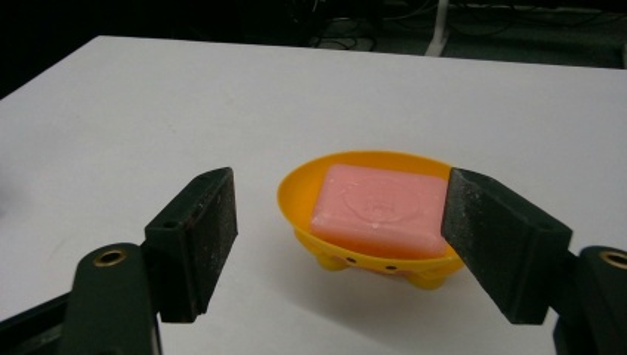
depth of the spot at (212, 45): 0.46 metres
the spot at (185, 116) depth value: 0.37 metres
the spot at (247, 271) depth estimate: 0.23 metres
